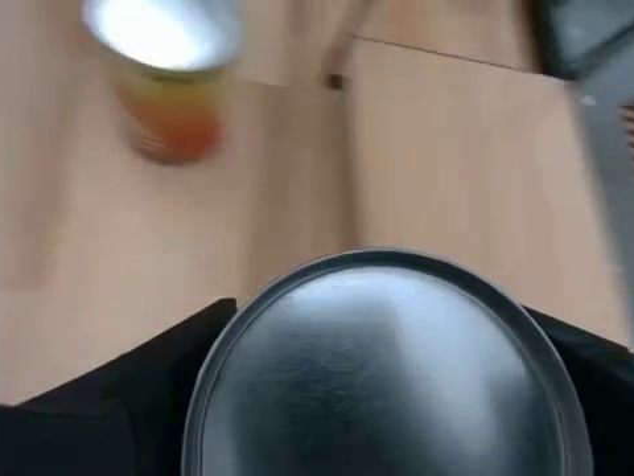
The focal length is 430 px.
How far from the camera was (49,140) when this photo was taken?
0.264m

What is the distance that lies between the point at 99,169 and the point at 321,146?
148mm

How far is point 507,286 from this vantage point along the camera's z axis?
10.47 inches

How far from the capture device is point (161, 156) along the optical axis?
0.272 metres

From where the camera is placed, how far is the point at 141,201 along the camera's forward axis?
268 millimetres

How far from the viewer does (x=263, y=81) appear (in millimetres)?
319

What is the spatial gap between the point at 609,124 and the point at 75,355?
1.975 meters

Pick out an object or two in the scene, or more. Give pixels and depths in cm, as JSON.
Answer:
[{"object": "shelf board", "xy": [464, 173], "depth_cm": 28.4}, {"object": "silver-topped can", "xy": [387, 370], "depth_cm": 7.8}]

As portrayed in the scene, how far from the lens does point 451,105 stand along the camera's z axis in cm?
29.9

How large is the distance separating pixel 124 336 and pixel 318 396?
0.662 ft

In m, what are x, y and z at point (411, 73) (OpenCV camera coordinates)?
(0.067, -0.116, 0.298)

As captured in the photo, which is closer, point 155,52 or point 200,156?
point 155,52

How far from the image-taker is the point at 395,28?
371 millimetres

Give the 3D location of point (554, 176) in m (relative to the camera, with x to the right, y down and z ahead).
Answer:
(0.173, -0.045, 0.306)

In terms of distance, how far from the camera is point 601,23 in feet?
6.105

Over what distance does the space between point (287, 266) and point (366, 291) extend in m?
0.201

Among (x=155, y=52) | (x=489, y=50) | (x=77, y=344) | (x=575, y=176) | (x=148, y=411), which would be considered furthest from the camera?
(x=489, y=50)

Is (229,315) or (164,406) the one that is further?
(229,315)
